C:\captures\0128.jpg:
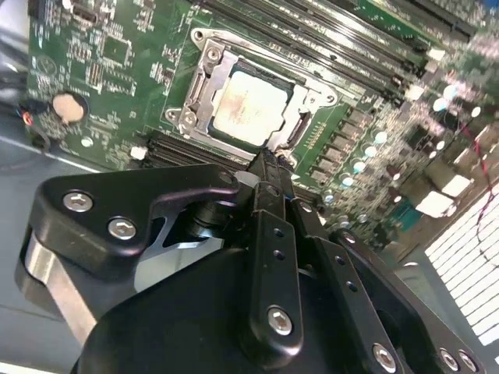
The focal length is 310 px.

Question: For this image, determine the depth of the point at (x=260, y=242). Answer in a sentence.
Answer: From the lens, the point at (x=260, y=242) is about 8.3 cm away.

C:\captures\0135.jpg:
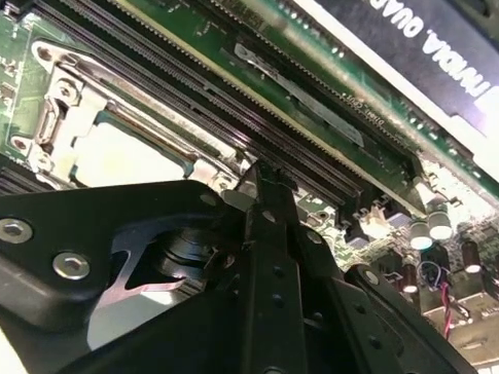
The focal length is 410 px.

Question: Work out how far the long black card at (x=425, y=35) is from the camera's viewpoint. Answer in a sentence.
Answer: The estimated depth of the long black card at (x=425, y=35) from the camera is 5.1 cm.

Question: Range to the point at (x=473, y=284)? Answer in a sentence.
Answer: The distance between the camera and the point at (x=473, y=284) comes out to 17.5 cm.

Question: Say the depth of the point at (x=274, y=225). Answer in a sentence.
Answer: The distance from the camera to the point at (x=274, y=225) is 12.0 cm.

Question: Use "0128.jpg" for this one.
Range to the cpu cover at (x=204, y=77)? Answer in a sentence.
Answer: Measured from the camera, the cpu cover at (x=204, y=77) is 19.7 cm away.

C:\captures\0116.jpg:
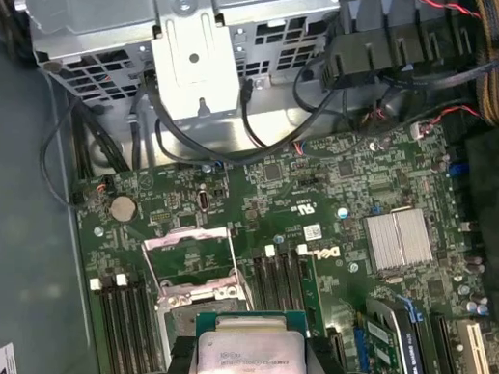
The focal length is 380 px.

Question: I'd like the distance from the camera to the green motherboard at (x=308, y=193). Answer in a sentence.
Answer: From the viewpoint of this photo, the green motherboard at (x=308, y=193) is 31.0 cm away.

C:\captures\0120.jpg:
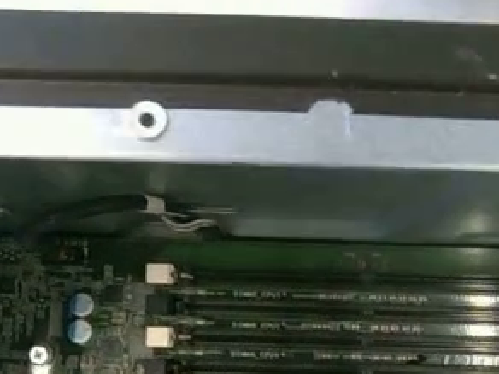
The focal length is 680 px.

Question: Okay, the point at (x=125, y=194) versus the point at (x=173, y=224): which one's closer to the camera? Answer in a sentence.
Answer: Checking the point at (x=125, y=194) against the point at (x=173, y=224), the one with less depth is the point at (x=125, y=194).

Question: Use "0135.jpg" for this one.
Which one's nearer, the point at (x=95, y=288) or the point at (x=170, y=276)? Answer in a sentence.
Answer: Looking at the point at (x=95, y=288) and the point at (x=170, y=276), what sits nearer the lens is the point at (x=95, y=288).

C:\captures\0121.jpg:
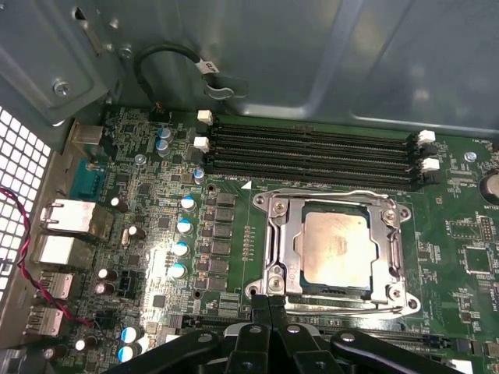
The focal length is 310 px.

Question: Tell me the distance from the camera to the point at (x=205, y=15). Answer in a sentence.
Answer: From the lens, the point at (x=205, y=15) is about 15.1 cm away.

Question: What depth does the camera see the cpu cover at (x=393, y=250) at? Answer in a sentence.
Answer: In this image, the depth of the cpu cover at (x=393, y=250) is roughly 18.5 cm.

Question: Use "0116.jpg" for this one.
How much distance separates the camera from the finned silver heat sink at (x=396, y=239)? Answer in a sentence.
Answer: The finned silver heat sink at (x=396, y=239) is at a depth of 29.8 cm.

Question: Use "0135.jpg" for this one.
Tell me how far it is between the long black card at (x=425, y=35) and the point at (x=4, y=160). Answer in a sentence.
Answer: Between the long black card at (x=425, y=35) and the point at (x=4, y=160), the distance is 19.7 cm.

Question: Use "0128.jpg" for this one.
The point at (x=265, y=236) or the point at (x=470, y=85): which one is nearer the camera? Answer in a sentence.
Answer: Between the point at (x=470, y=85) and the point at (x=265, y=236), the nearer to the camera turns out to be the point at (x=265, y=236).

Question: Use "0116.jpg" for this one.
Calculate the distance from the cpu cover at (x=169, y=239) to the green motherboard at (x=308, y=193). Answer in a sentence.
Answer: The estimated distance from the green motherboard at (x=308, y=193) to the cpu cover at (x=169, y=239) is 11.9 cm.

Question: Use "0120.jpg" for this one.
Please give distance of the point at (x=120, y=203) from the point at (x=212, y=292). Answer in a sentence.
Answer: The distance from the point at (x=120, y=203) to the point at (x=212, y=292) is 6.2 cm.

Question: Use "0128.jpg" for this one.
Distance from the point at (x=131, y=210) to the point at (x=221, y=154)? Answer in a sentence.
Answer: The distance of the point at (x=221, y=154) from the point at (x=131, y=210) is about 15.9 cm.

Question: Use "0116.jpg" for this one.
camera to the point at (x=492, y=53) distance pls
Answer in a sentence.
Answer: Looking through the camera, the point at (x=492, y=53) is about 23.9 cm away.

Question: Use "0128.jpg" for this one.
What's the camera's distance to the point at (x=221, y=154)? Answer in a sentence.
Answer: The camera sees the point at (x=221, y=154) at a depth of 23.3 cm.

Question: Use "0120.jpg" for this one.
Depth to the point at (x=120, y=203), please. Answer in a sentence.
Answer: The point at (x=120, y=203) has a depth from the camera of 17.8 cm.

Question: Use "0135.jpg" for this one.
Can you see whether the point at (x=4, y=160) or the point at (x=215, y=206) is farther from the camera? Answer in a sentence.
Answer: Looking at the point at (x=4, y=160) and the point at (x=215, y=206), the one further back is the point at (x=4, y=160).

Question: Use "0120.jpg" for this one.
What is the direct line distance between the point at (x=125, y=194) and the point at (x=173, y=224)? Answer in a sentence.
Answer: Measured point to point, the point at (x=125, y=194) and the point at (x=173, y=224) are 3.6 cm apart.

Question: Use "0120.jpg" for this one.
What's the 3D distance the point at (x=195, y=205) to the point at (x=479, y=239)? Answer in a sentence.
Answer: The Euclidean distance from the point at (x=195, y=205) to the point at (x=479, y=239) measures 9.5 cm.

